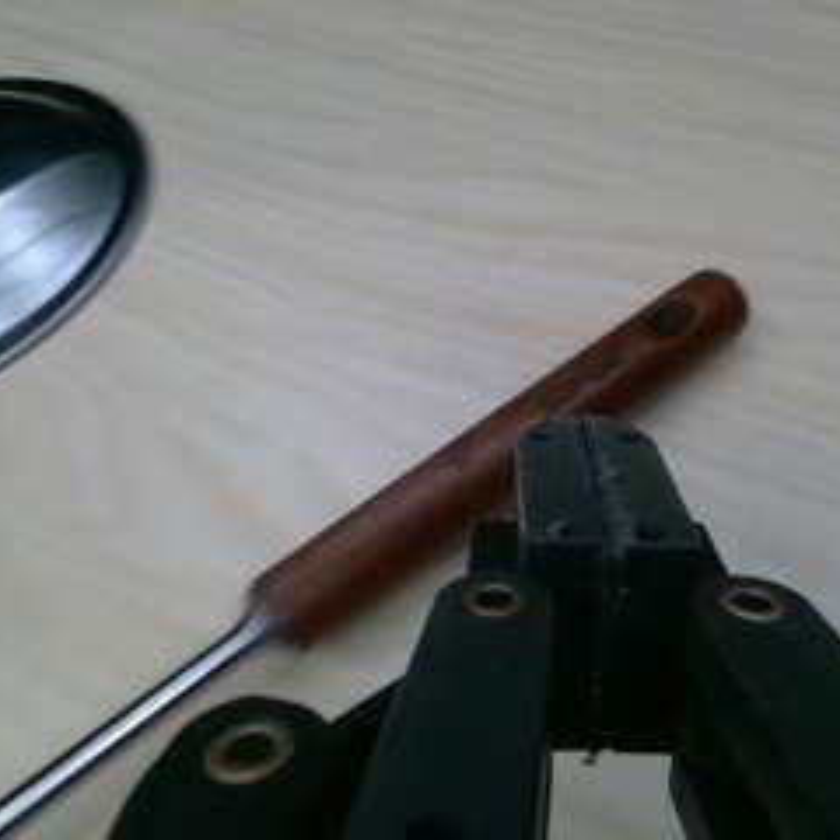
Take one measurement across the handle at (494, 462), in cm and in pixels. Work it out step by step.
Actual size: about 12.2 cm
Endpoints: (272, 618), (739, 291)
Size in pixels = sqrt((739 - 272)^2 + (618 - 291)^2) = 570 px
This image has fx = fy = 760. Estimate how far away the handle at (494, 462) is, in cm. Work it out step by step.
Distance = focal length * actual size / size in pixels = 760 * 12.2 / 570 = 16.3 cm
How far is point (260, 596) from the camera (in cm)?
14.7
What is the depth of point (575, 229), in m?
0.212
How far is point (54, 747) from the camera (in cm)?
14.9
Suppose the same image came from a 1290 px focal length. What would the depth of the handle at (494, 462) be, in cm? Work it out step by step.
Distance = focal length * actual size / size in pixels = 1290 * 12.2 / 570 = 27.6 cm
